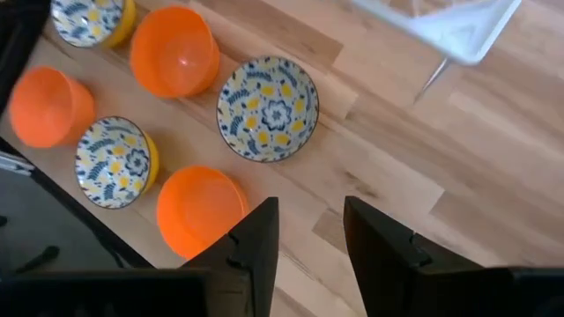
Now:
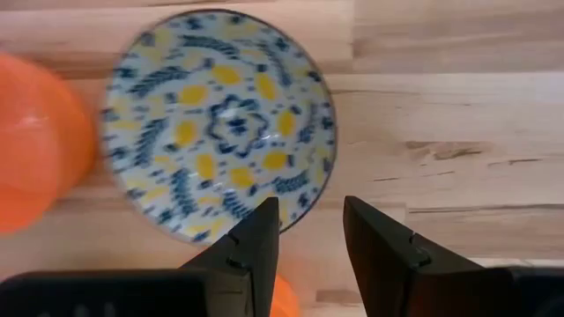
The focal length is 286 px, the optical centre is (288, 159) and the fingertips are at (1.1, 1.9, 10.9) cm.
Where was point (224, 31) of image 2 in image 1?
[295, 73]
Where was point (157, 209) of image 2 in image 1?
[222, 122]
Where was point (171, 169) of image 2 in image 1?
[237, 113]
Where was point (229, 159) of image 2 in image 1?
[263, 127]
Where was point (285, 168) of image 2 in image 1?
[284, 144]
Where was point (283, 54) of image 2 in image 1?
[311, 94]
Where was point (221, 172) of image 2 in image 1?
[256, 130]
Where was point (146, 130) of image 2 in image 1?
[240, 92]
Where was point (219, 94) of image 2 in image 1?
[278, 97]
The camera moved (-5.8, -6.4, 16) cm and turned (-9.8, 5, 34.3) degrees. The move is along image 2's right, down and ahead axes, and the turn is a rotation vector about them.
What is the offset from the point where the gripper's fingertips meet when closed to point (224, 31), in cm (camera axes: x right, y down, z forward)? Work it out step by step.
Match in image 1: (295, 73)
Lens distortion: small, but the parallax is too slight for a reliable depth
Estimated depth ≈ 14.0 cm
Right of the camera = (x − centre x) × depth / focal length = (224 − 288) × 14.0 / 286 = -3.1 cm
Down from the camera = (y − centre y) × depth / focal length = (31 − 159) × 14.0 / 286 = -6.3 cm
Offset = (right, down, depth) − fingertips = (-3.1, -6.3, 14.0) − (1.1, 1.9, 10.9) = (-4.2, -8.2, 3.1) cm
Between the fingers? no
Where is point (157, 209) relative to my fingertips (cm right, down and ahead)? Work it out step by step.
Match in image 1: (222, 122)
Lens distortion: small
Corrected for the turn = (222, 122) rotated by (9.8, -5, -34.3) degrees = (170, 126)
Shift in y = 126 − 209 = -83 px
Pixels from centre = 126 − 159 = -33 px
Depth = (focal length × move down − pixels from centre × move ahead) / shift = (286 × (-6.4) − (-33) × 16) / (-83) = (-1830.4 − (-528)) / (-83) = -1302.4 / (-83) = 15.7 cm
Right of the camera = (x − centre x) × depth / focal length = (157 − 288) × 15.7 / 286 = -7.2 cm
Down from the camera = (y − centre y) × depth / focal length = (209 − 159) × 15.7 / 286 = 2.7 cm
Offset = (right, down, depth) − fingertips = (-7.2, 2.7, 15.7) − (1.1, 1.9, 10.9) = (-8.3, 0.8, 4.8) cm
Between the fingers? no
